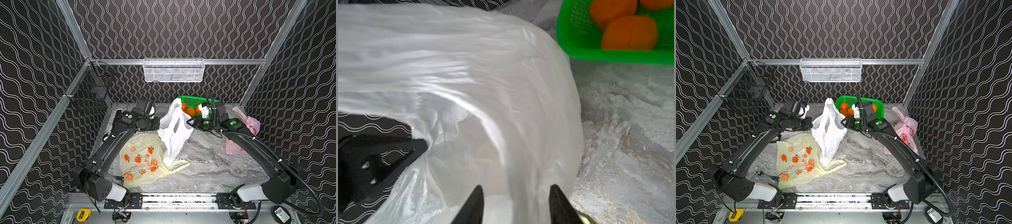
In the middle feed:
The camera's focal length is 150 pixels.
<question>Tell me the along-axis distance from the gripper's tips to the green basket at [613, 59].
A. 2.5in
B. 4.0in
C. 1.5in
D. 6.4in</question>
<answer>D. 6.4in</answer>
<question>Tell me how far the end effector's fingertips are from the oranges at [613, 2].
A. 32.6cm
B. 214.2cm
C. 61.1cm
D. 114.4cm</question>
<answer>A. 32.6cm</answer>
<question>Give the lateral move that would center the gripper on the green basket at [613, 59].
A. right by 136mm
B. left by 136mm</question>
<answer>A. right by 136mm</answer>
